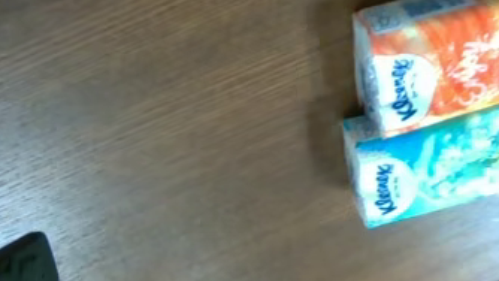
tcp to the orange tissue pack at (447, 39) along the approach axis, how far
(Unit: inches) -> Roughly 4.5 inches
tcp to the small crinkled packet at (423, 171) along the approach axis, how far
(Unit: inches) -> Roughly 4.5 inches
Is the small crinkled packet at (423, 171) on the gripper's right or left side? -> Right
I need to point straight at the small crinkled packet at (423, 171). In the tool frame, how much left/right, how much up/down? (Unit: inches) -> 2.3 inches right and 2.5 inches down
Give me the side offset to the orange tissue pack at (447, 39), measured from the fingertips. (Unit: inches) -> 2.4 inches right
